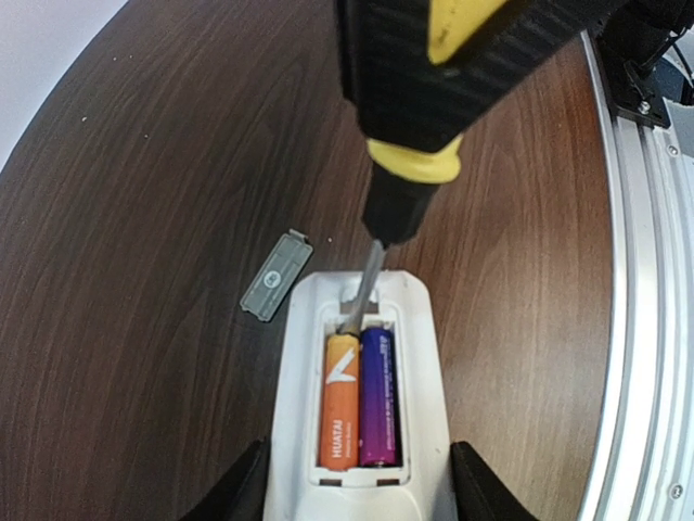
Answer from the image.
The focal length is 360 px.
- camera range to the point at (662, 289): 7.8 in
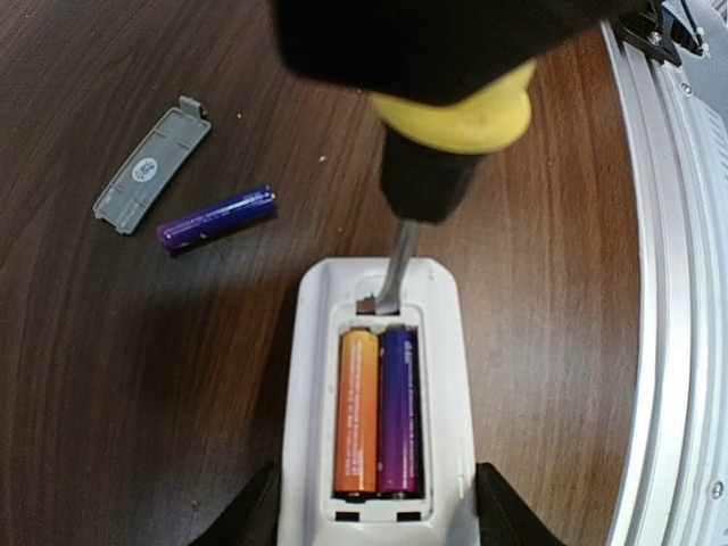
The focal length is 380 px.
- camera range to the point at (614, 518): 4.9 in
